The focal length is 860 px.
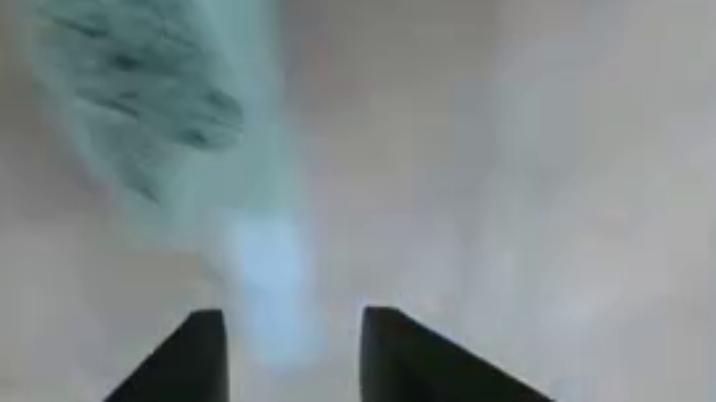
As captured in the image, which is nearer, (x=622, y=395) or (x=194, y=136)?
(x=194, y=136)

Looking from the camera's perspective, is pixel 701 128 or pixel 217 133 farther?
pixel 701 128

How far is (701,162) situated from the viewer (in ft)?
0.512

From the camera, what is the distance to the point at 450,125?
13.6cm

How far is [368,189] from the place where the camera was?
14.0cm

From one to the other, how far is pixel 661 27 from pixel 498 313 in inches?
2.37

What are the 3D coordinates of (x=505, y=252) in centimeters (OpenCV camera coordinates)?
(2.5, 0.9, 15.8)

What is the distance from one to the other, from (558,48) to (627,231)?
4.5cm

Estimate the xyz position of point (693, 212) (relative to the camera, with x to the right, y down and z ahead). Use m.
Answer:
(0.058, 0.002, 0.164)

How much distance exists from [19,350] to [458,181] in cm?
8.0

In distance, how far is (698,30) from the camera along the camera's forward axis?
13.7 centimetres

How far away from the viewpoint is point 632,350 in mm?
187

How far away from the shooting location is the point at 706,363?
0.197 metres

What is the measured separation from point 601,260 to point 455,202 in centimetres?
3.5

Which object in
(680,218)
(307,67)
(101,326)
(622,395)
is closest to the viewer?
(307,67)

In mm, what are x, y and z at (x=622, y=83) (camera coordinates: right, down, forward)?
(40, -18, 140)

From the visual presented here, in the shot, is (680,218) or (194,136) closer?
(194,136)

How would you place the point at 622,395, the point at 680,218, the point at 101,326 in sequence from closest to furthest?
the point at 101,326 < the point at 680,218 < the point at 622,395

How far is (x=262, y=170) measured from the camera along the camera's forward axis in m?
0.131

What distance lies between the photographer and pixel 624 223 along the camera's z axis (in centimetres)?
16.1

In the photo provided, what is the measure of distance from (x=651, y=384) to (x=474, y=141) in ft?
0.286

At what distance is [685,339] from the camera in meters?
0.189
